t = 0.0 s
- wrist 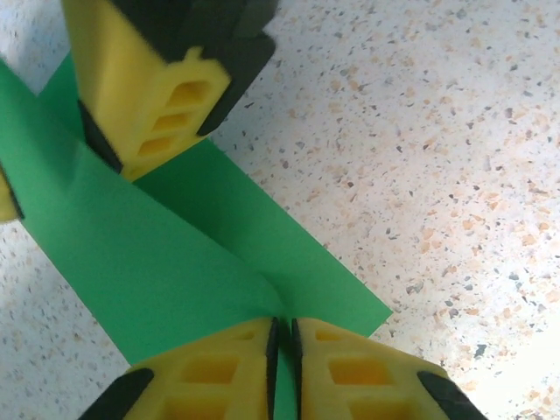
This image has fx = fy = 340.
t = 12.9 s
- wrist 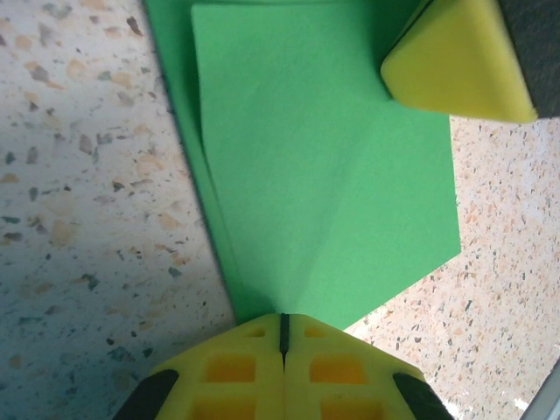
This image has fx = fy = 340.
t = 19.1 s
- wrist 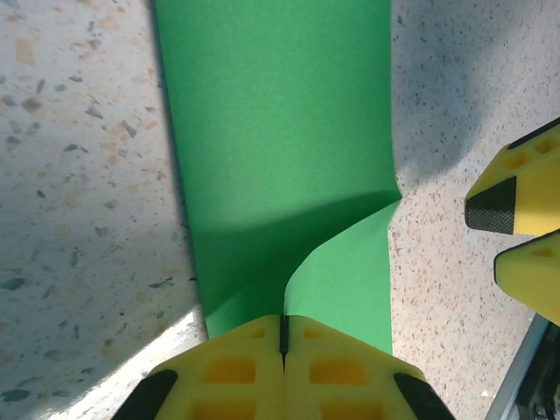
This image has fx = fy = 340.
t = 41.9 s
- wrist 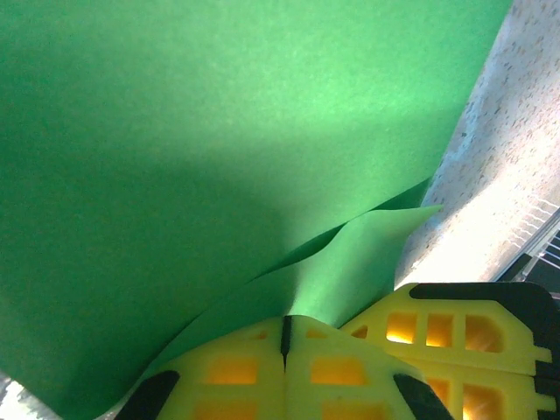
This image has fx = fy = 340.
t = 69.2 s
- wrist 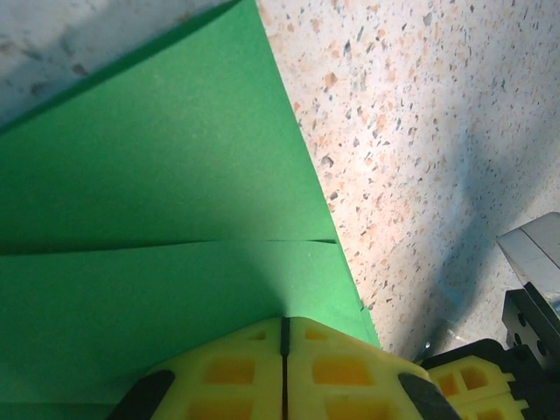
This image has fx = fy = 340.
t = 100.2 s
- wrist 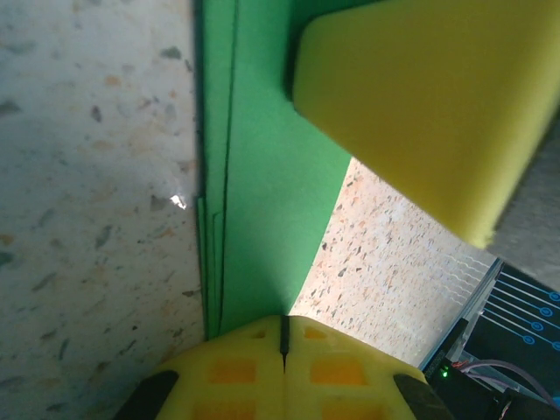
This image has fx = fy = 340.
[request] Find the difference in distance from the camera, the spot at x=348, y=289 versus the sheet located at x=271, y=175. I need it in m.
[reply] around 0.057 meters
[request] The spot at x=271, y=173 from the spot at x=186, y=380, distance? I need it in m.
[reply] around 0.041 meters
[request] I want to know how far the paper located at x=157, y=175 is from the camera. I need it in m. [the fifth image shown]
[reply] around 0.056 meters
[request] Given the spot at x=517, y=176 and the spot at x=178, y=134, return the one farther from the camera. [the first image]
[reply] the spot at x=517, y=176
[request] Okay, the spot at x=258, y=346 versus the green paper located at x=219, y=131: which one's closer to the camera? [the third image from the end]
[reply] the green paper located at x=219, y=131
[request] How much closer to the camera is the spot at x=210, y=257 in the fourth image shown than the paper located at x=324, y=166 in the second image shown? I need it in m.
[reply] 0.032 meters
